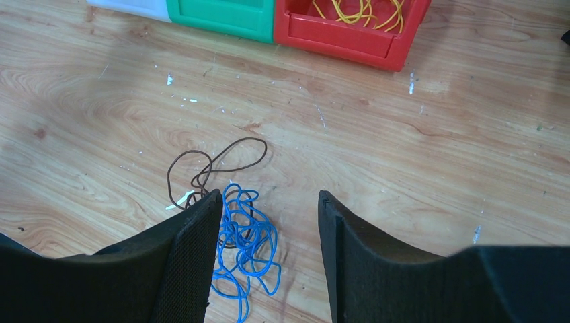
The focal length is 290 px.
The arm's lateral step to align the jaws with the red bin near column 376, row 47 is 85 mm right.
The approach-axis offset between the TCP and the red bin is 146 mm.
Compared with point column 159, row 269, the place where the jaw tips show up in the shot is higher.
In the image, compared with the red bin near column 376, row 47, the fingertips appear lower.
